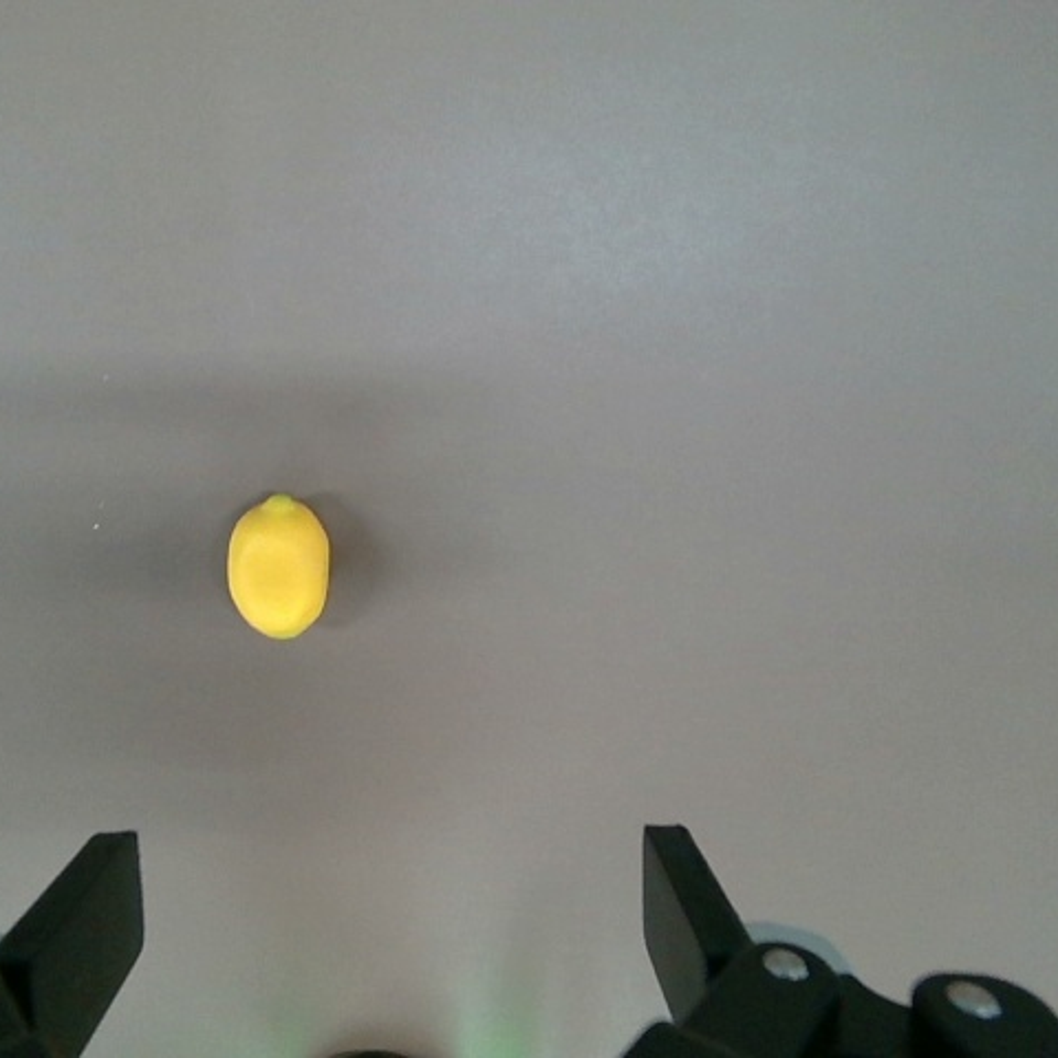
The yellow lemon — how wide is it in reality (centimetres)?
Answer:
5.9 cm
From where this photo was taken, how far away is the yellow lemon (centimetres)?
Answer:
50.2 cm
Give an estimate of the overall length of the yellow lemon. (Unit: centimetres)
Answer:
8.8 cm
